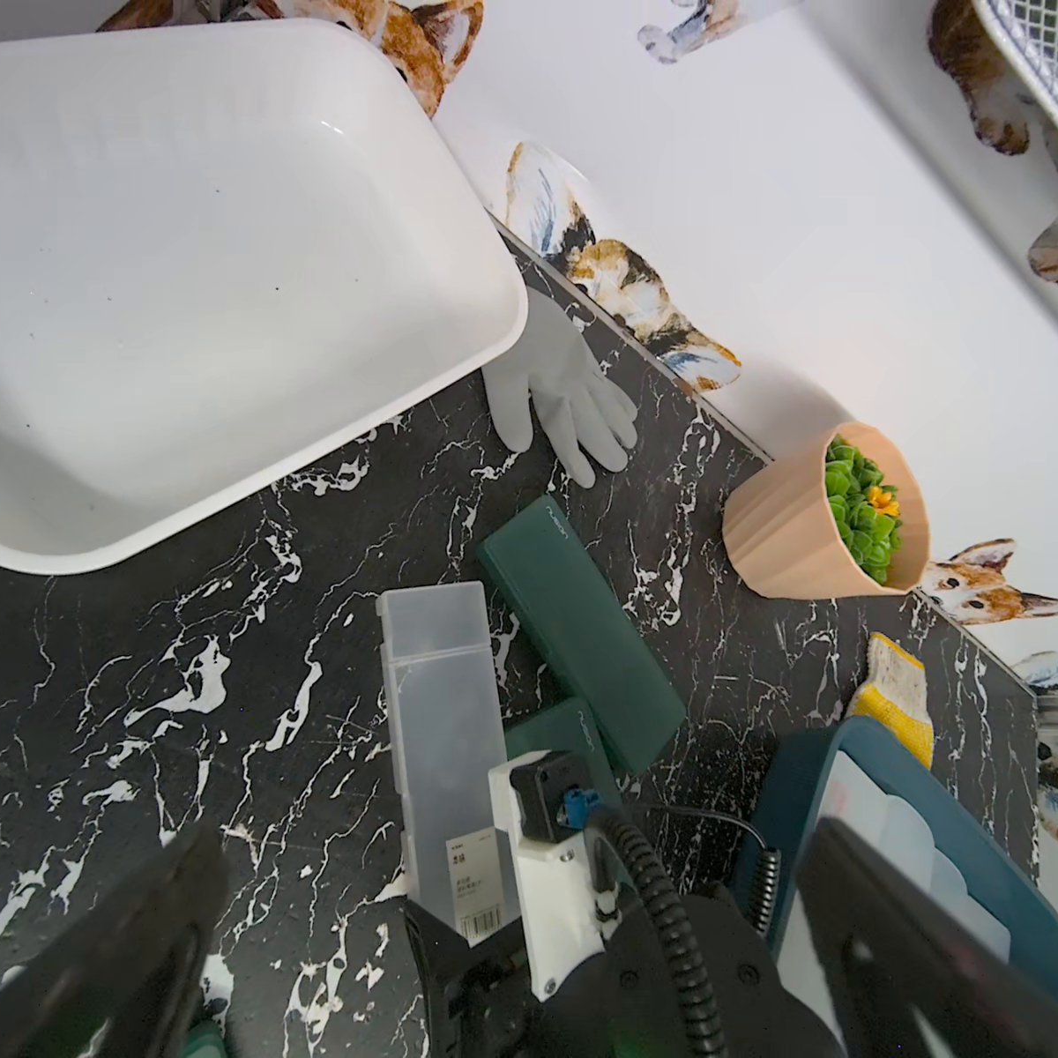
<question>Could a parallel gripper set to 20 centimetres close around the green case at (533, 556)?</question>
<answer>yes</answer>
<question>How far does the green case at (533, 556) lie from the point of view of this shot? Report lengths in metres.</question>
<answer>0.429 metres</answer>
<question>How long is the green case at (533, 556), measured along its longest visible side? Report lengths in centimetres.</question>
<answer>19.6 centimetres</answer>
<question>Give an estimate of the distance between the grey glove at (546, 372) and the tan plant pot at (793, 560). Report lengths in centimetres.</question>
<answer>24.7 centimetres</answer>
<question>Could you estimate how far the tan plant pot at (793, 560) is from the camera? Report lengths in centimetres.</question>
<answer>48.1 centimetres</answer>
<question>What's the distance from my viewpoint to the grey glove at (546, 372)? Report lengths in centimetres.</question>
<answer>47.5 centimetres</answer>
